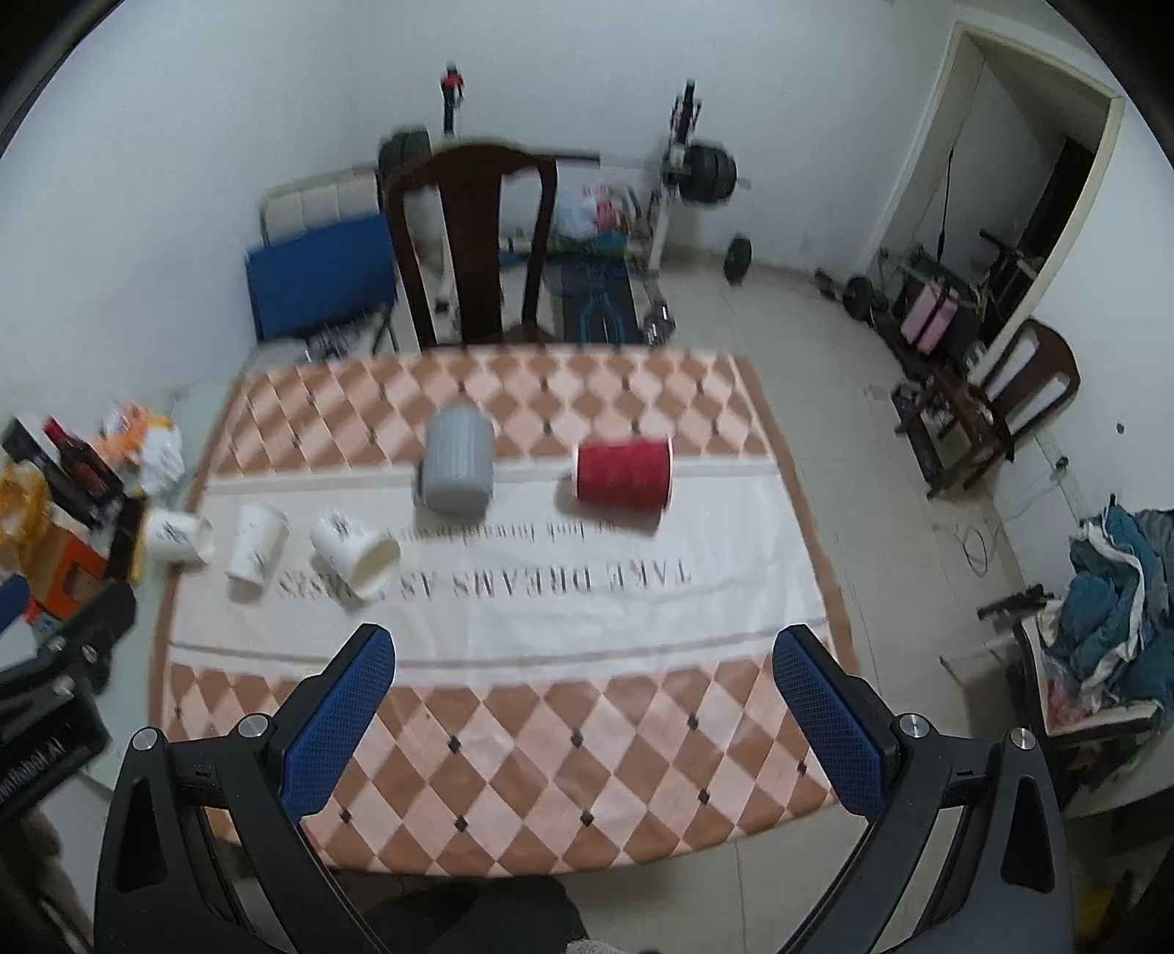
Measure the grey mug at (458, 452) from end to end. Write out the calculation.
Physical size ≈ 12.9 cm
Edge pixels: (450, 519), (465, 402)
Apparent size = √((465 − 450)² + (519 − 402)²) = 118 px
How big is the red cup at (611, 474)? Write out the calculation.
Physical size ≈ 10.5 cm
Edge pixels: (573, 473), (671, 476)
Apparent size = √((671 − 573)² + (476 − 473)²) = 98 px
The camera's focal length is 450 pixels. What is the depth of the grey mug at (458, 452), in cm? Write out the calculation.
Depth = focal length × physical size ÷ apparent size = 450 × 12.9 ÷ 118 = 49.2 cm
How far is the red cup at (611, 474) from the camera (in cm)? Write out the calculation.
Depth = focal length × physical size ÷ apparent size = 450 × 10.5 ÷ 98 = 48.2 cm
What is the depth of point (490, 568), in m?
0.47
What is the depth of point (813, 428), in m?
1.66
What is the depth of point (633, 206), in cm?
185.7
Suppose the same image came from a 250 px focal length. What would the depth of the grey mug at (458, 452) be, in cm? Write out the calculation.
Depth = focal length × physical size ÷ apparent size = 250 × 12.9 ÷ 118 = 27.3 cm
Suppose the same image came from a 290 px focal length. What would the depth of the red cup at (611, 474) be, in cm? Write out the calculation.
Depth = focal length × physical size ÷ apparent size = 290 × 10.5 ÷ 98 = 31.1 cm
